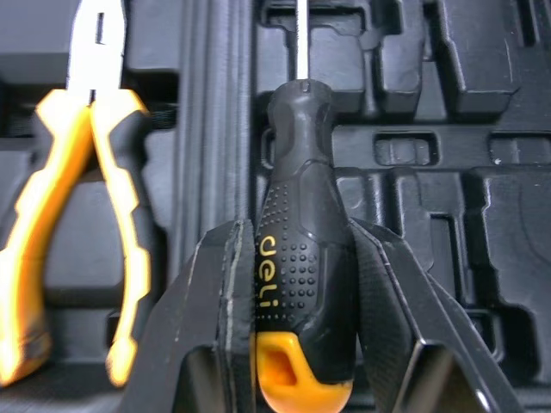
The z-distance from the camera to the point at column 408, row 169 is 12.1 centimetres.
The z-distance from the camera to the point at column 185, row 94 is 11.7 centimetres.
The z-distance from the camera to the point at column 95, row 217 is 11.2 centimetres.
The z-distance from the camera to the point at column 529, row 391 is 10.1 centimetres.
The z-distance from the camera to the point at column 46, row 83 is 12.5 centimetres.
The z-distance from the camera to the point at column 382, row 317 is 6.5 centimetres.
